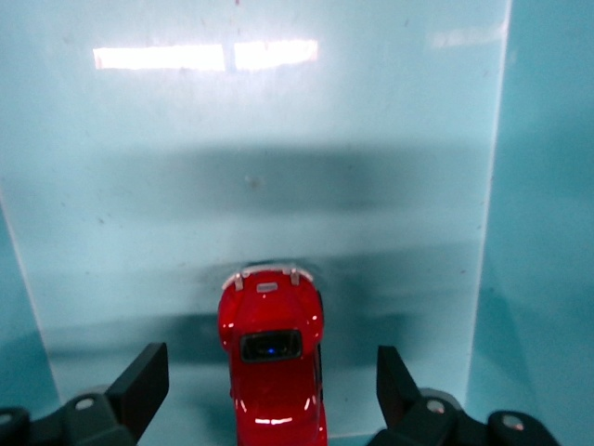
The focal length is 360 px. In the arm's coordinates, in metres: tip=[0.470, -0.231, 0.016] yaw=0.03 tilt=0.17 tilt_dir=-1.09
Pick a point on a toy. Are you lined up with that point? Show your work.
Toy: pixel (272, 361)
Going straight down, the gripper lands at: (275, 355)
Gap right in the picture ≈ -0.001 m
Gap up in the picture ≈ 0.010 m
Picture right, in the arm's axes = (cos(yaw), sin(yaw)) = (cos(0.03), sin(0.03)) = (1.000, 0.030)
Picture up, in the arm's axes = (-sin(yaw), cos(yaw)) = (-0.030, 1.000)
Move = gap right * picture right + gap up * picture up = -0.001 * (1.000, 0.030) + 0.010 * (-0.030, 1.000) = (-0.001, 0.010) m
New position = tip + move = (0.470, -0.231) + (-0.001, 0.010) = (0.469, -0.221) m
Length of the move = sqrt((-0.001)^2 + 0.010^2) = 0.010 m
Lined up (within 0.02 m)? 0.010 < 0.02, so yes
